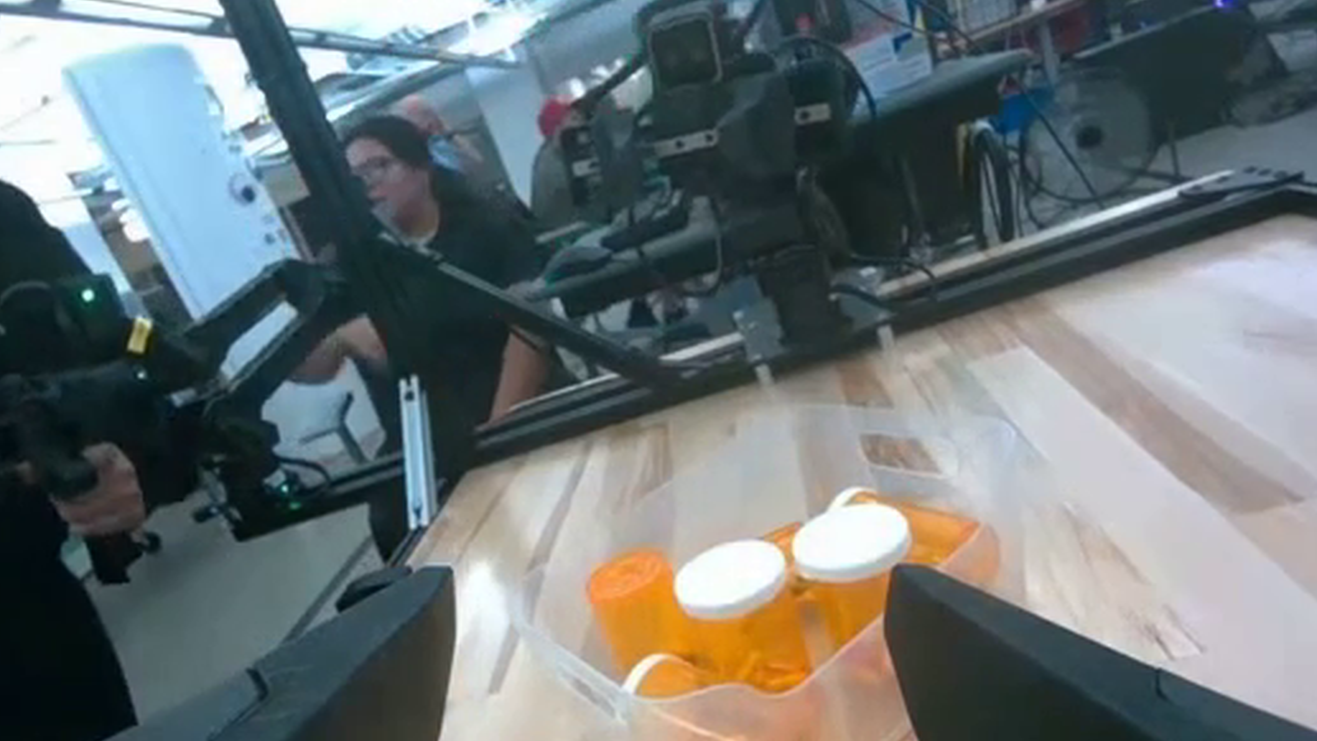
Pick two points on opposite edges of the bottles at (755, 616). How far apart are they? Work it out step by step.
Real span ≈ 4.2 cm
Endpoints: (693, 636), (798, 604)
Apparent span = sqrt((798 - 693)^2 + (636 - 604)^2) = 110 px
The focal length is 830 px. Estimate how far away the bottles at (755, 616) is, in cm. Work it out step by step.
Depth = focal length * real span / apparent span = 830 * 4.2 / 110 = 31.7 cm
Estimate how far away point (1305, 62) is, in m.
3.540
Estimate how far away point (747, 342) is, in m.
0.756
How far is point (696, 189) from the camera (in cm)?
56.0
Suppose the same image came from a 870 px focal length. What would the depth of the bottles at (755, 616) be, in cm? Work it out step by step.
Depth = focal length * real span / apparent span = 870 * 4.2 / 110 = 33.2 cm
